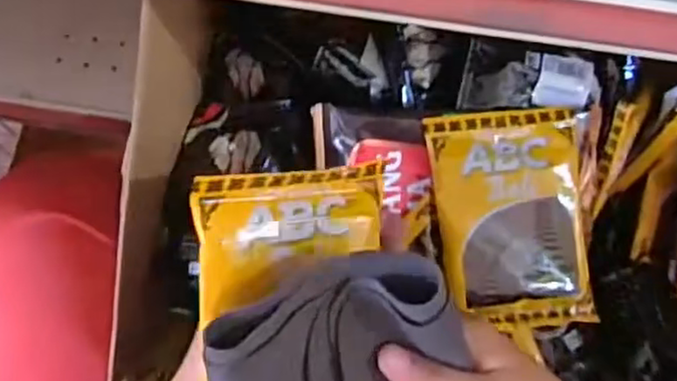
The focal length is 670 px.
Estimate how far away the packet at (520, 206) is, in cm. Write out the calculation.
Endpoints: (514, 109), (535, 329)
Physical span ≈ 13.6 cm
Apparent span = √((535 − 514)² + (329 − 109)²) = 221 px
Distance = focal length × physical span ÷ apparent span = 670 × 13.6 ÷ 221 = 41.2 cm
